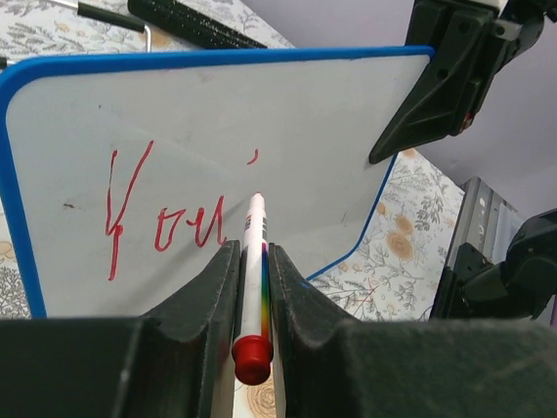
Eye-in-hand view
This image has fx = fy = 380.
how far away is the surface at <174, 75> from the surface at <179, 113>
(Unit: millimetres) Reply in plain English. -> About 17 millimeters.
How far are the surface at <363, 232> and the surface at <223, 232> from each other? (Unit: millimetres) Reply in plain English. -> Estimated: 206 millimeters.
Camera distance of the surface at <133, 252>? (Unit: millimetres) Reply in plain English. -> I'd estimate 186 millimeters.
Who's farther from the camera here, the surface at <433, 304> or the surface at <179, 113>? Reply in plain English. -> The surface at <433, 304> is further away.
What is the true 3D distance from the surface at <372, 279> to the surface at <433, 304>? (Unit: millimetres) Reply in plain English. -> Just about 91 millimeters.
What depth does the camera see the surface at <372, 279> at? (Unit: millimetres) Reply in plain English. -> Estimated at 420 millimeters.
